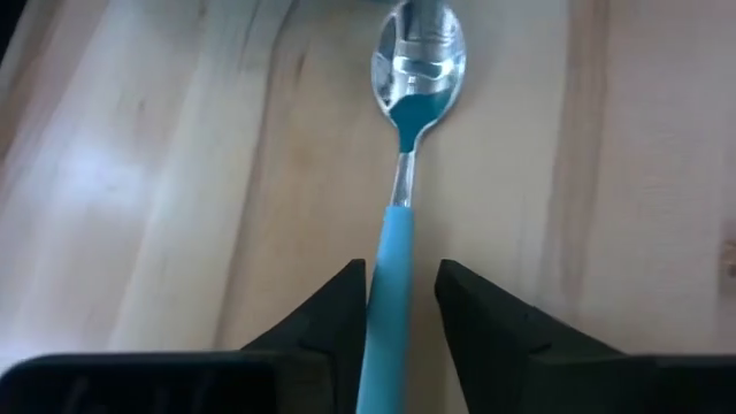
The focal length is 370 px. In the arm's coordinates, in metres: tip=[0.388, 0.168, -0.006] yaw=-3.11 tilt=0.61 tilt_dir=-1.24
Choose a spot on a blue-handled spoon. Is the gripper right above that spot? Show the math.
Blue-handled spoon: pixel (405, 173)
Going straight down, the gripper lands at: (405, 275)
Offset right in the image ≈ 0.001 m
Offset up in the image ≈ 0.029 m
Image right, in the arm's axes = (cos(yaw), sin(yaw)) = (cos(-3.11), sin(-3.11)) = (-1.000, -0.032)
Image up, in the arm's axes = (-sin(yaw), cos(yaw)) = (0.032, -1.000)
Move = offset right × image right + offset up × image up = 0.001 × (-1.000, -0.032) + 0.029 × (0.032, -1.000) = (0.000, -0.029) m
New position = tip + move = (0.388, 0.168) + (0.000, -0.029) = (0.388, 0.139) m
Distance to move = √(0.000² + (-0.029)²) = 0.029 m
Lined up (within 0.02 m)? 0.029 ≥ 0.02, so no
